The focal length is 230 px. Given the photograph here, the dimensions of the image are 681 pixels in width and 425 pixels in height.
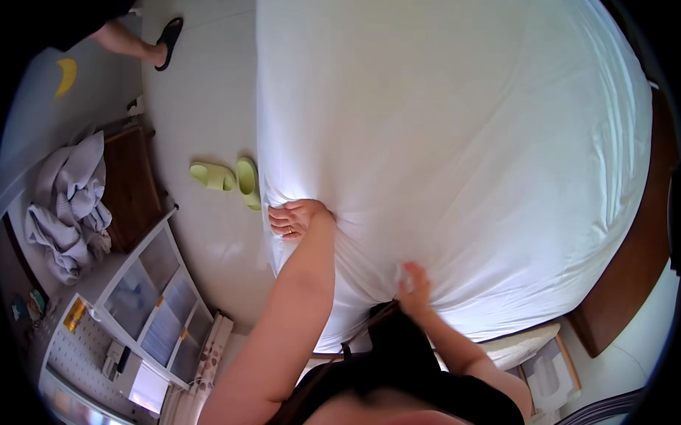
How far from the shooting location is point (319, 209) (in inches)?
19.63

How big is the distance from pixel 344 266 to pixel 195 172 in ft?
2.815

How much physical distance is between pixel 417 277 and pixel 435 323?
4.67 inches

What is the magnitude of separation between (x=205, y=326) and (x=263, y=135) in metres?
1.817

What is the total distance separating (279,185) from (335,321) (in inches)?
18.62

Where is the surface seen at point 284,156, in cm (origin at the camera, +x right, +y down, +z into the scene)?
(-10.0, -10.3, 39.3)

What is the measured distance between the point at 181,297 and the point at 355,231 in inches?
51.64

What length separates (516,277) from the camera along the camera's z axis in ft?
1.878

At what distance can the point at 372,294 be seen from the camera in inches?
24.56

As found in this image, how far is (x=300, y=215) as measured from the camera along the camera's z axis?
49.9 centimetres

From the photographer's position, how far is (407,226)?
46.5 cm

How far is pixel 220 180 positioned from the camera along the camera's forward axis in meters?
0.943

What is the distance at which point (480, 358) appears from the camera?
33.8 cm

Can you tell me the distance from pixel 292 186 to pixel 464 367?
52.9 cm

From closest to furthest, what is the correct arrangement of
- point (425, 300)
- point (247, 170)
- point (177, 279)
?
point (425, 300) < point (247, 170) < point (177, 279)

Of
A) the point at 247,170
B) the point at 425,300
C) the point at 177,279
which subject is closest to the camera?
the point at 425,300

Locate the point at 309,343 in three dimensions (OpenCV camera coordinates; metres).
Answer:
(-0.043, 0.180, 0.272)

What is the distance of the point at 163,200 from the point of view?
99.0cm

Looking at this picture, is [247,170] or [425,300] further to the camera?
[247,170]

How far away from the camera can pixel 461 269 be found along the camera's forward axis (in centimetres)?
53.5

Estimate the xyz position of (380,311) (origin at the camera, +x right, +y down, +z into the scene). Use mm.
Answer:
(140, 341, 719)

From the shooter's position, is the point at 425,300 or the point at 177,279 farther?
the point at 177,279
